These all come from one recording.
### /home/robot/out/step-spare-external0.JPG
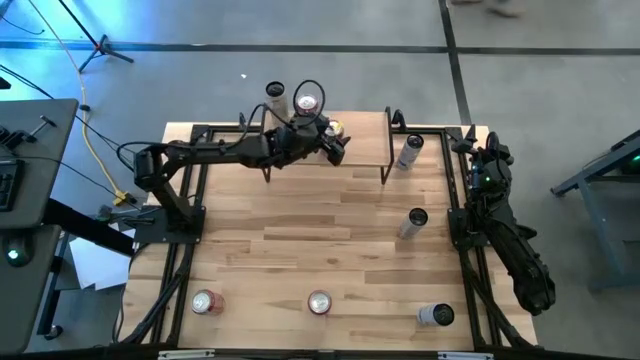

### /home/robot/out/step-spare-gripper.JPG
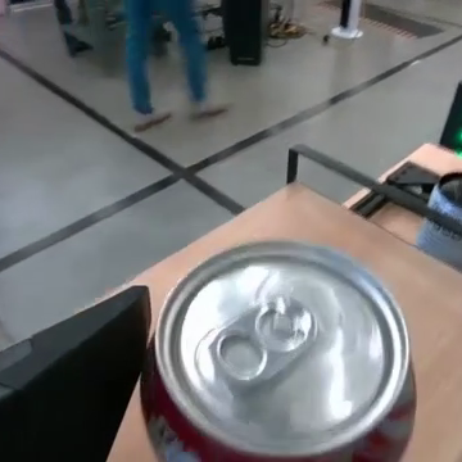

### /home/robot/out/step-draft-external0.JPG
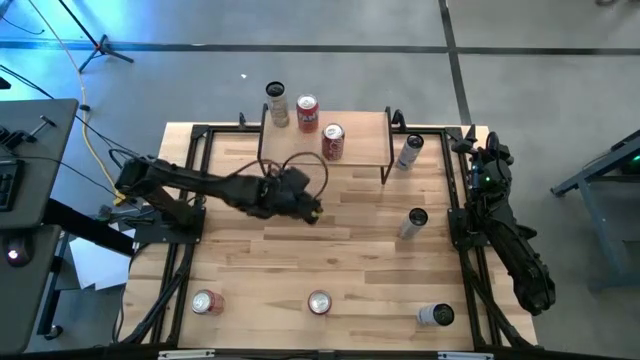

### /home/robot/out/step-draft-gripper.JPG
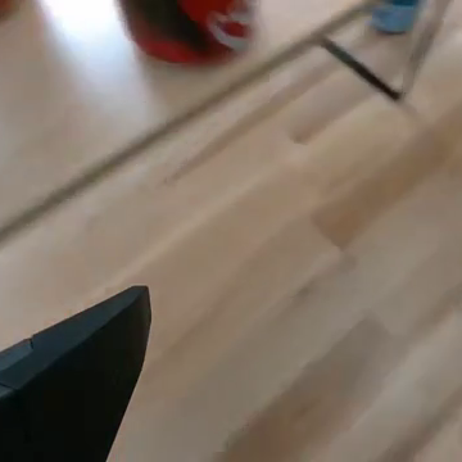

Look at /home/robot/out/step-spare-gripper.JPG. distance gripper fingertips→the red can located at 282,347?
0.8 inches
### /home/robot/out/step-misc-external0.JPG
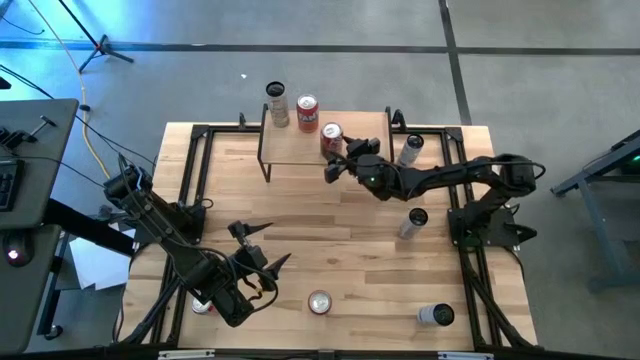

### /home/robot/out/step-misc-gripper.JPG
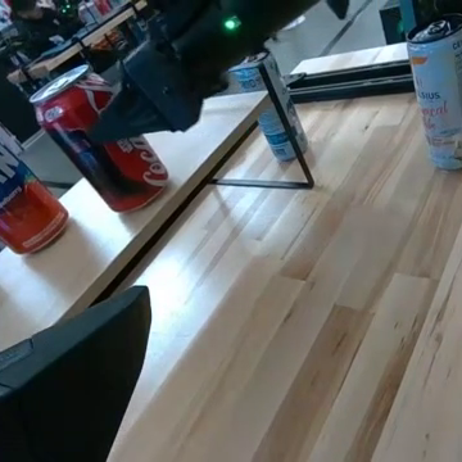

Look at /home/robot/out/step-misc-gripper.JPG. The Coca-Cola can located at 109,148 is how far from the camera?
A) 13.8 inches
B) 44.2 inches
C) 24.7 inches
A
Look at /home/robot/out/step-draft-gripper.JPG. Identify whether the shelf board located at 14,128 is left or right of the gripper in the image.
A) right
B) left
B
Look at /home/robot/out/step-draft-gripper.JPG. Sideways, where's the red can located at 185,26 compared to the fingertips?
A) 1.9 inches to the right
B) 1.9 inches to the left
B
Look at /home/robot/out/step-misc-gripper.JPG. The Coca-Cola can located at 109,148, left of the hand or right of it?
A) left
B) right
A
